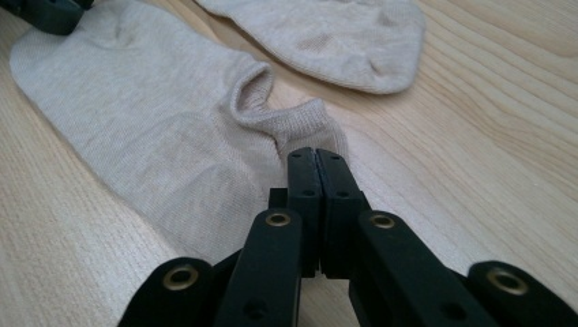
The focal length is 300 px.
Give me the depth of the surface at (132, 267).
approximately 4.0 in

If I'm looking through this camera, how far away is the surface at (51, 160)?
approximately 4.7 in

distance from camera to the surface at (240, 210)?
approximately 3.7 in

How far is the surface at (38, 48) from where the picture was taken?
approximately 5.6 in

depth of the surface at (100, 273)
approximately 3.9 in

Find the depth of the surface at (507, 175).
approximately 4.6 in

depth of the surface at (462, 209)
approximately 4.4 in

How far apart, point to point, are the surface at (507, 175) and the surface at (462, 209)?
approximately 1.0 in

